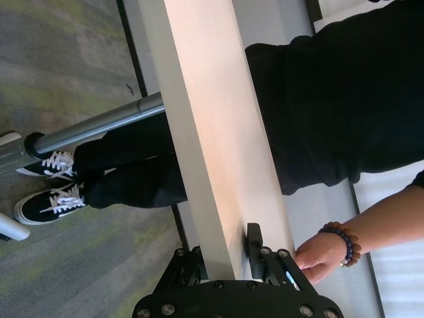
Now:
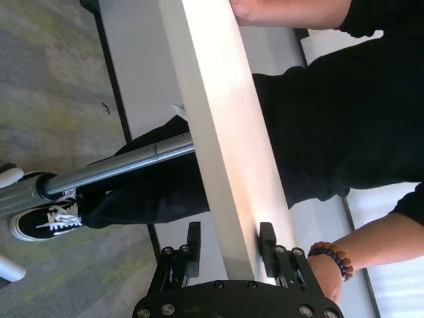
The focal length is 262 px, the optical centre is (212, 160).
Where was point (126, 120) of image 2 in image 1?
hidden
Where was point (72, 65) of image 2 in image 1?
[100, 51]
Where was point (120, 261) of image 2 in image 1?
[147, 226]
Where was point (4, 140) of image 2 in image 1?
[51, 122]
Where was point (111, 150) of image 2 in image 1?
hidden
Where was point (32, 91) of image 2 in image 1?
[69, 77]
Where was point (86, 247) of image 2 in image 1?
[119, 213]
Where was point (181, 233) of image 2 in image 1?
hidden
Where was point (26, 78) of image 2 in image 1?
[63, 65]
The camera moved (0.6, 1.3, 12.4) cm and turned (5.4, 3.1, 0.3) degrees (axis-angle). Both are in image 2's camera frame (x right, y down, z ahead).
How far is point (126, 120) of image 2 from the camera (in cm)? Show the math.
Match in image 1: hidden, so can't triangulate
Depth by eye ≈ 145.7 cm
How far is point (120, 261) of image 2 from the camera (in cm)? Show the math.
Match in image 1: (147, 226)
Lens distortion: small
With the camera's turn undone = (147, 226) rotated by (-5.4, -3.1, -0.3) degrees = (130, 255)
Shift in x = 130 - 120 = 10 px
Pixels from centre = 130 - 212 = -82 px
Depth = (focal length * move right - pixels from centre * move ahead) / shift = (262 * 0.6 - (-82) * 12.4) / 10 = (157.2 - (-1016.8)) / 10 = 1174 / 10 = 117.4 cm
